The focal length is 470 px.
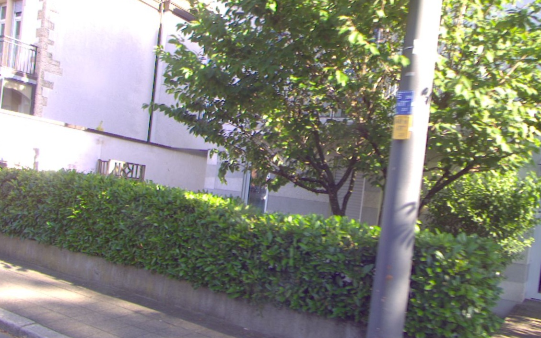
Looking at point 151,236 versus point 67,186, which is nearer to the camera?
point 151,236

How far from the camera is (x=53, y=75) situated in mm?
17061

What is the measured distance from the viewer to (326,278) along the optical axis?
449 centimetres

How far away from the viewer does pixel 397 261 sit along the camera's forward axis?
3850 mm

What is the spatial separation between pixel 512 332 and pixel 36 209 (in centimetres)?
694

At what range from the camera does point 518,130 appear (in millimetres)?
4670

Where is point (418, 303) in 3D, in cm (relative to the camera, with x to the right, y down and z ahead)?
(130, 113, 398)

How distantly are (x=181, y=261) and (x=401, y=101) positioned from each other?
3075 millimetres

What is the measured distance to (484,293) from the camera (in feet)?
12.9

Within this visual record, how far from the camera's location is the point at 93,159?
14.3m

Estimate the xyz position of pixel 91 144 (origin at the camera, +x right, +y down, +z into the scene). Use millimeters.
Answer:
(-5165, -659, 14262)

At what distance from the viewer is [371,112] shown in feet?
21.1

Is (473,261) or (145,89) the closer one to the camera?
(473,261)

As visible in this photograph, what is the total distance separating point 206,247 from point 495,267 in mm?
2994

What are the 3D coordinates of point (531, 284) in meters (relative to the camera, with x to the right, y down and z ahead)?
(4.45, 1.87, 7.66)

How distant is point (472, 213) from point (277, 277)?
2982 mm

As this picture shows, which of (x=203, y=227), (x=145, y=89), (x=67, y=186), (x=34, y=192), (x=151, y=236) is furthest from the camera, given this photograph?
(x=145, y=89)

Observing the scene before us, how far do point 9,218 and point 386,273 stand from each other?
21.2 ft

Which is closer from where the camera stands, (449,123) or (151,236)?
(449,123)

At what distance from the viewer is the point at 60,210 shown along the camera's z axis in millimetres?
6831

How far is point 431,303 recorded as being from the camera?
390 cm

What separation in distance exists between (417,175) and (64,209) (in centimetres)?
511

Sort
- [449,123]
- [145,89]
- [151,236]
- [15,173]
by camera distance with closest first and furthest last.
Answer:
1. [449,123]
2. [151,236]
3. [15,173]
4. [145,89]
